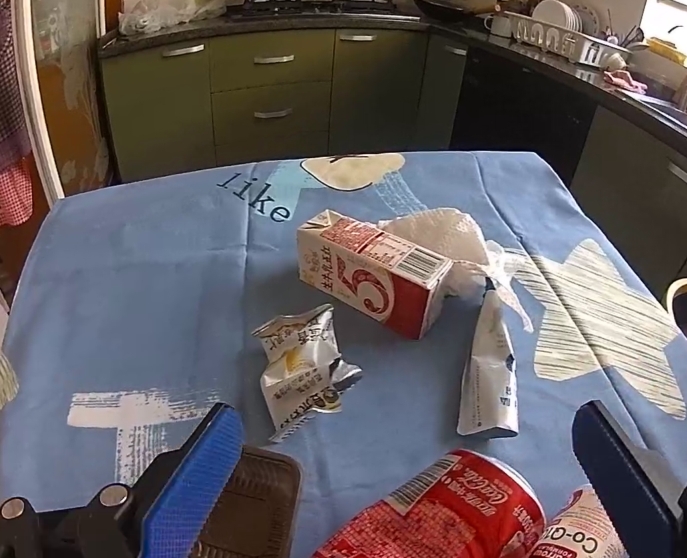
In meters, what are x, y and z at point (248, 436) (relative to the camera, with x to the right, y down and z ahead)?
(-0.059, 0.093, 0.229)

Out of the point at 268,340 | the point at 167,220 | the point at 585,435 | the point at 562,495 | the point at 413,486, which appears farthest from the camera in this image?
the point at 167,220

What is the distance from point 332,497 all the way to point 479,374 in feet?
0.392

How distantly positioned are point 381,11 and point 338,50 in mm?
320

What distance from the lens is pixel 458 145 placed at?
1447 millimetres

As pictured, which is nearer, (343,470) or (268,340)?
(343,470)

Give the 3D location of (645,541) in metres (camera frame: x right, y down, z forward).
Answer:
(0.060, 0.054, 0.054)

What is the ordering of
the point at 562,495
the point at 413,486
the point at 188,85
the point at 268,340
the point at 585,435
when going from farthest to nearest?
the point at 188,85
the point at 268,340
the point at 562,495
the point at 413,486
the point at 585,435

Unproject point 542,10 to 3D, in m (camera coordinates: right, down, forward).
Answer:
(0.728, -1.072, 1.213)

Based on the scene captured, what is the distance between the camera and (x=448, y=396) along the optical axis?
254 millimetres

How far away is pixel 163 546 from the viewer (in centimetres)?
6.5

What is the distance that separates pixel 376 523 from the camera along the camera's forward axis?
0.155m

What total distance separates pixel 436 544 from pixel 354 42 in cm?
159.0

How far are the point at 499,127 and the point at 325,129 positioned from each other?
2.278 feet

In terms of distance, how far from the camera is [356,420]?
0.240 metres

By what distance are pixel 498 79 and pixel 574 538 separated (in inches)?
51.73

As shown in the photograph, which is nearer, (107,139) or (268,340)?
(268,340)

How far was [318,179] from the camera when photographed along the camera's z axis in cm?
42.1

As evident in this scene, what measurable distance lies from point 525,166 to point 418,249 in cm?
29.8

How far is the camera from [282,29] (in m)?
1.265

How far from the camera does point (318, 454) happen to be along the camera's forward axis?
22.2 centimetres

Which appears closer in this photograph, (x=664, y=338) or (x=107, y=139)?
(x=664, y=338)

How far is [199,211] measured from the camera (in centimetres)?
38.5
